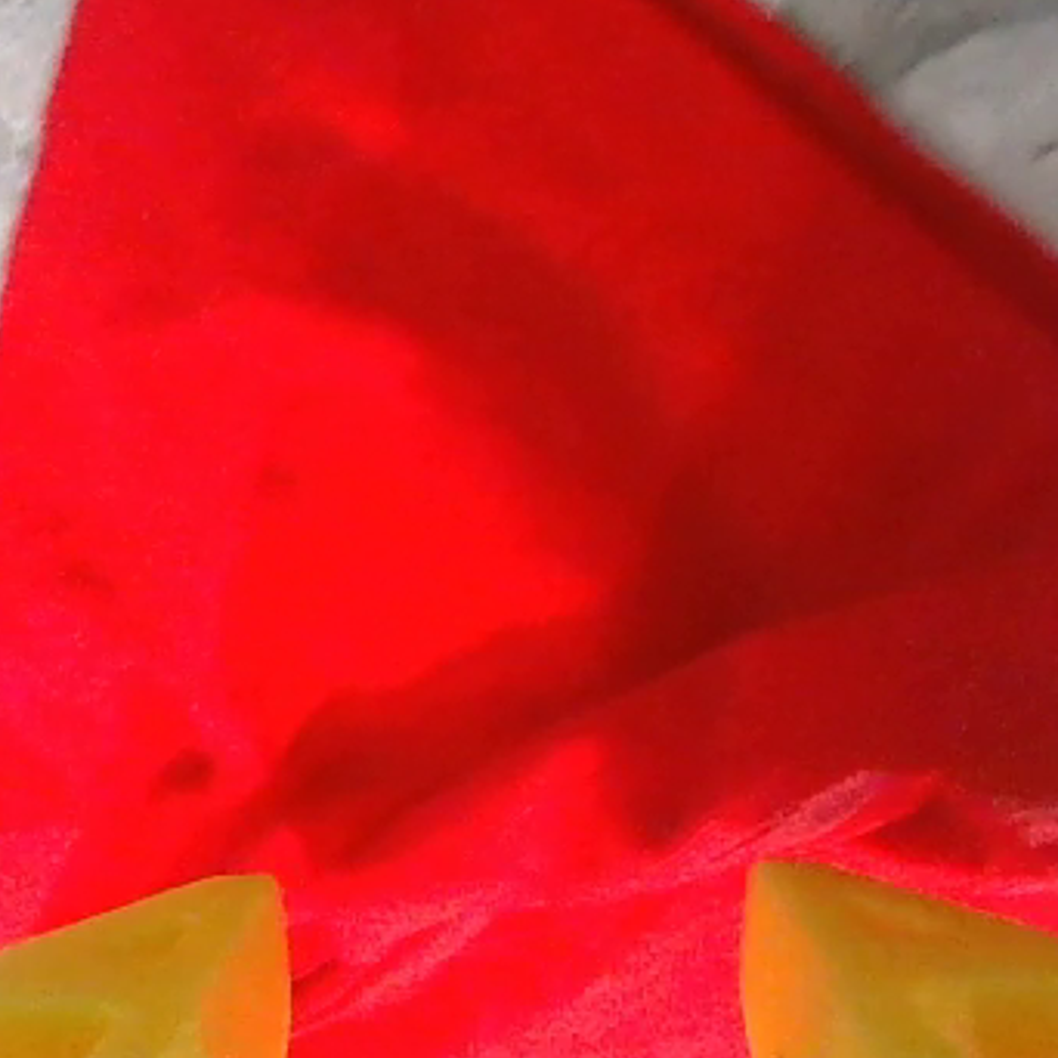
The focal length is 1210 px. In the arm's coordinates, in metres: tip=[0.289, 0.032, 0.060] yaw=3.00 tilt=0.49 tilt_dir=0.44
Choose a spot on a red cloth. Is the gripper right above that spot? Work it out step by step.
Red cloth: at (549, 484)
Going straight down, the gripper lands at: (698, 529)
Offset right in the image ~ -0.017 m
Offset up in the image ~ 0.000 m
Image right, in the arm's axes = (cos(yaw), sin(yaw)) = (cos(3.00), sin(3.00)) = (-0.990, 0.141)
Image up, in the arm's axes = (-sin(yaw), cos(yaw)) = (-0.141, -0.990)
Move = offset right * image right + offset up * image up = -0.017 * (-0.990, 0.141) + 0.000 * (-0.141, -0.990) = (0.017, -0.002) m
New position = tip + move = (0.289, 0.032) + (0.017, -0.002) = (0.306, 0.030) m
Length of the move = sqrt(0.017**2 + (-0.002)**2) = 0.017 m
Lined up (within 0.02 m)? 0.017 < 0.02, so yes
